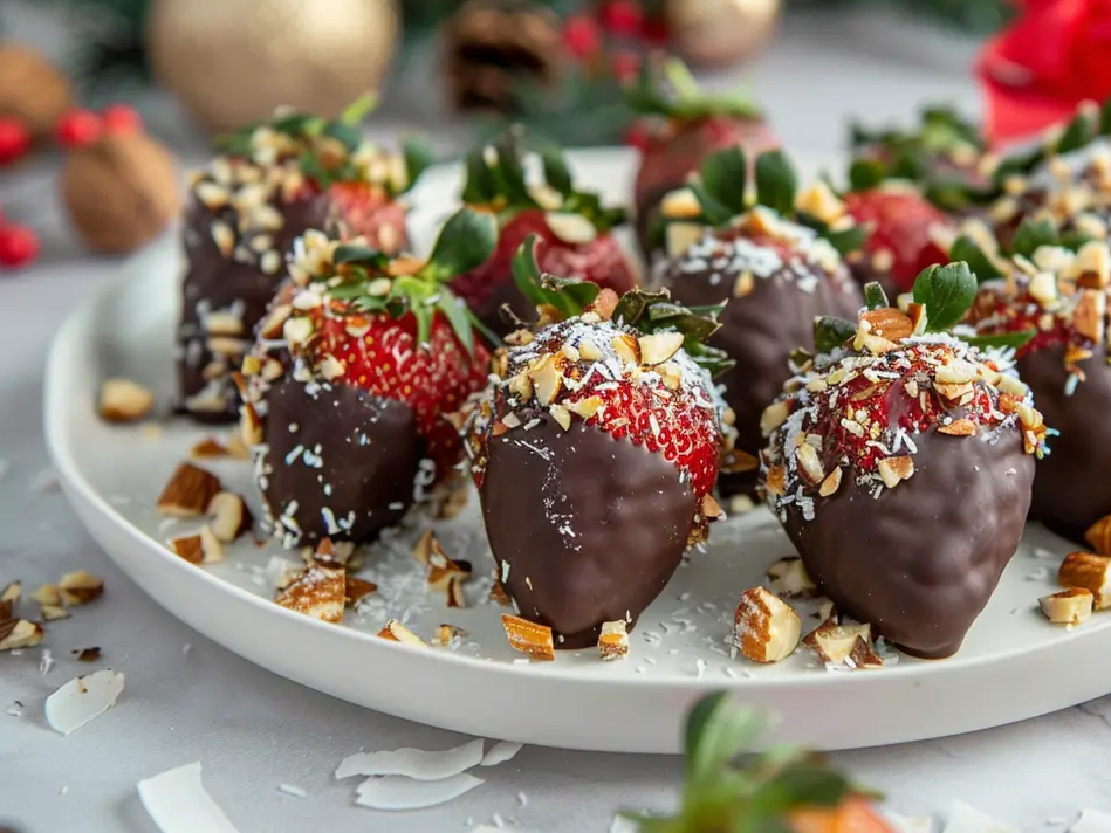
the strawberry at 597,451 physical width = 36 millimetres
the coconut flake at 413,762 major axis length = 20 millimetres
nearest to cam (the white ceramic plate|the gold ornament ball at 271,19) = the white ceramic plate
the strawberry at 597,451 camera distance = 310 millimetres
